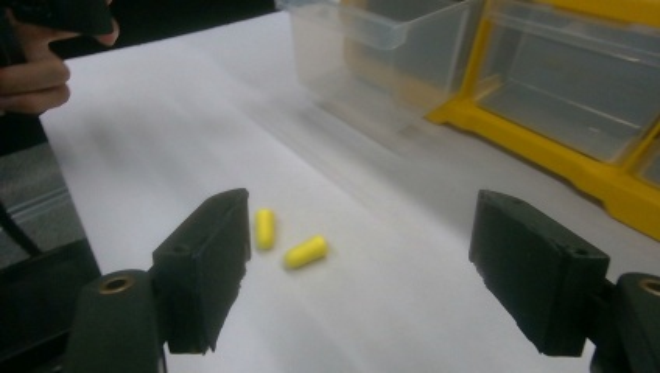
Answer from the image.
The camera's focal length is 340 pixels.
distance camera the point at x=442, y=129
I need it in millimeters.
293 millimeters.

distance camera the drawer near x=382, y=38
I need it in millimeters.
195 millimeters.

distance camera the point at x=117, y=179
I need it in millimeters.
248 millimeters.

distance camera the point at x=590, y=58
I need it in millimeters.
203 millimeters.

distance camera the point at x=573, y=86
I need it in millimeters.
218 millimeters.

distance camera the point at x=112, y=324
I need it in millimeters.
53 millimeters.

